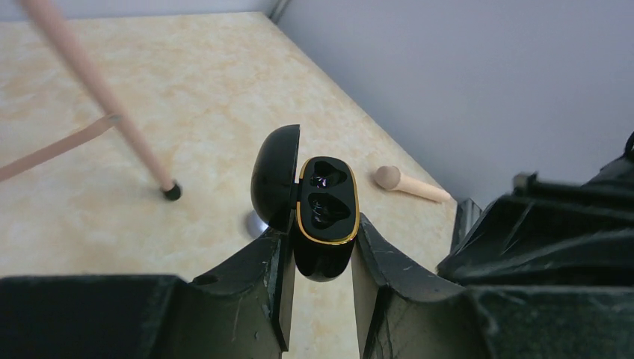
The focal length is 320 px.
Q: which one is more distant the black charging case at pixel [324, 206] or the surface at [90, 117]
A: the surface at [90, 117]
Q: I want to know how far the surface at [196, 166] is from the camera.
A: approx. 0.423 m
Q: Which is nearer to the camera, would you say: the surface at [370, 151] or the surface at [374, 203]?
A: the surface at [374, 203]
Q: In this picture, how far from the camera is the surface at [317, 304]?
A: approx. 0.406 m
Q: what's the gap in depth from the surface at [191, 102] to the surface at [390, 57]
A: approx. 0.321 m
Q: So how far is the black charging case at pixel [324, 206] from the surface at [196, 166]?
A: approx. 0.347 m
